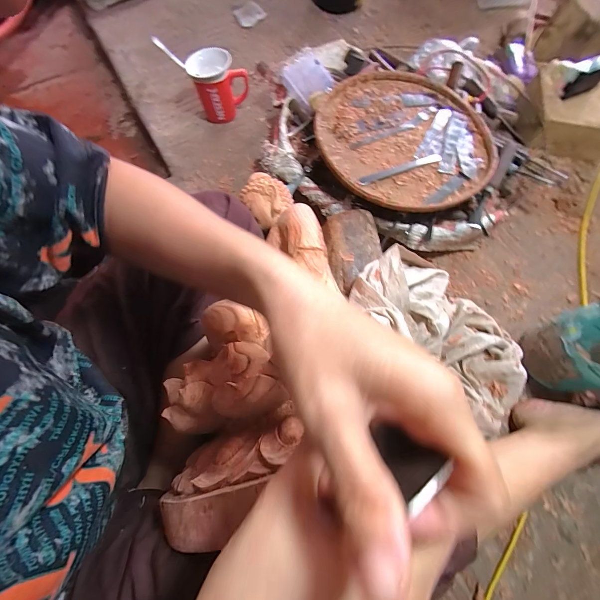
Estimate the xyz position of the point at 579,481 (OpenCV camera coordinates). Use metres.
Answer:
(0.390, 0.253, 0.396)

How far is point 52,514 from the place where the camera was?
0.653 ft

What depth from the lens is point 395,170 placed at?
0.455 m

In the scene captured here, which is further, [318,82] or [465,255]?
[318,82]

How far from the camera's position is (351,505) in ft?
0.288

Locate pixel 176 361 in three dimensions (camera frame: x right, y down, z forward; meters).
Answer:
(-0.144, 0.072, 0.330)

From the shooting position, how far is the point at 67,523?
7.67 inches

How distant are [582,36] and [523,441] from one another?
2.872 feet

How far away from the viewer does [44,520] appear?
0.635ft

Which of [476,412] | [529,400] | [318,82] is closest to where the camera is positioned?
[476,412]

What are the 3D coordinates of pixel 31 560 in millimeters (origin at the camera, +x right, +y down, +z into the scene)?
(-159, 155, 169)

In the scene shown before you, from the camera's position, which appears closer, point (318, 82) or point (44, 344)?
point (44, 344)

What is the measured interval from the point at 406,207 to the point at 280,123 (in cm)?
30.6

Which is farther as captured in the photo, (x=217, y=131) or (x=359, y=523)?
(x=217, y=131)

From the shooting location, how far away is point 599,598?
0.351 meters

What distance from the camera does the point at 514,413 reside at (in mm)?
414

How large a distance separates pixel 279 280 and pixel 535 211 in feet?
2.132

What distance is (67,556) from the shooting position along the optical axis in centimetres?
18.3

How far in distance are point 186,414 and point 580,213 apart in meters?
0.744

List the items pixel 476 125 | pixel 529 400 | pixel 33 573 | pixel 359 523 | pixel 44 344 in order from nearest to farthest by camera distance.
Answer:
pixel 359 523 → pixel 33 573 → pixel 44 344 → pixel 529 400 → pixel 476 125

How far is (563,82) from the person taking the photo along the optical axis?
540mm

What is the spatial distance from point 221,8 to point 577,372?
1.193 metres

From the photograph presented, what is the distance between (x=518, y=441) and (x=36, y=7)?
1692 millimetres
